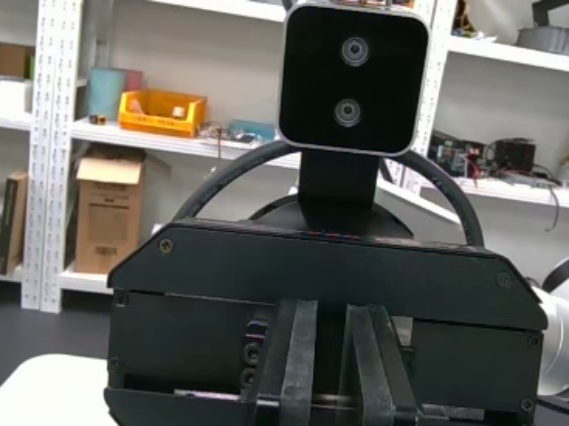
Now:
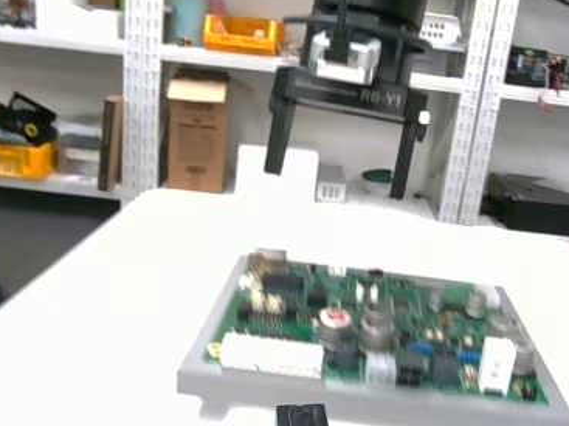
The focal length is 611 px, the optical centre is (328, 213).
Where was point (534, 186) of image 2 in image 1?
hidden
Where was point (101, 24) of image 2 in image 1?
[7, 95]
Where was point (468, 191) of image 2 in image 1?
hidden
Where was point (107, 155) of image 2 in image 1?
[8, 236]
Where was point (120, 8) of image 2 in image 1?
[29, 79]
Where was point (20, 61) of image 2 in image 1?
out of view
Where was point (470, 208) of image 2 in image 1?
hidden
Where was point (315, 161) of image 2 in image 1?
hidden
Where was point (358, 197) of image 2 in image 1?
hidden
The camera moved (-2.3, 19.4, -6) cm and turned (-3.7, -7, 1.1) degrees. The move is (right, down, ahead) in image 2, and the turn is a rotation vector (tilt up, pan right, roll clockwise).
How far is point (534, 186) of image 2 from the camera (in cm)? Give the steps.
Match in image 1: hidden, so can't triangulate
Depth ≈ 282.4 cm
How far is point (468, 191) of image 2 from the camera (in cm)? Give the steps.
Match in image 1: hidden, so can't triangulate
Depth ≈ 262.7 cm
